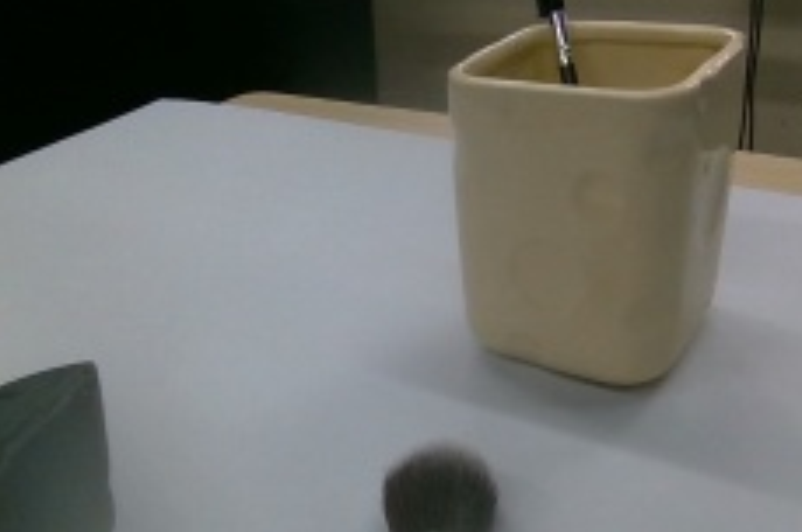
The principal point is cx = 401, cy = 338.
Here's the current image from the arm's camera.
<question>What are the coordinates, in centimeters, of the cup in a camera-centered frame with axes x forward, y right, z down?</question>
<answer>(23.2, 5.8, -4.3)</answer>
